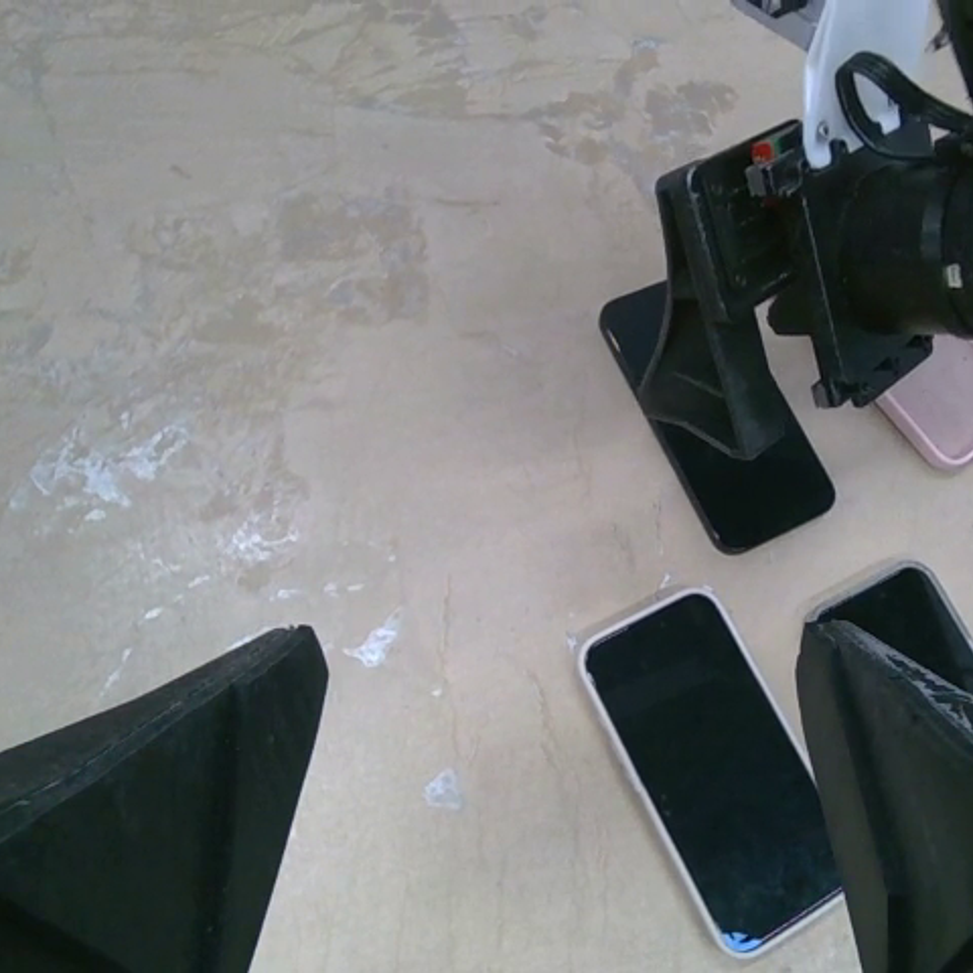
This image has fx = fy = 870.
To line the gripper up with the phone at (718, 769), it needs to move 6 cm to the right.
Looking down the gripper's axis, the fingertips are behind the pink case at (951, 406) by 28 cm.
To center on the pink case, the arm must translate right.
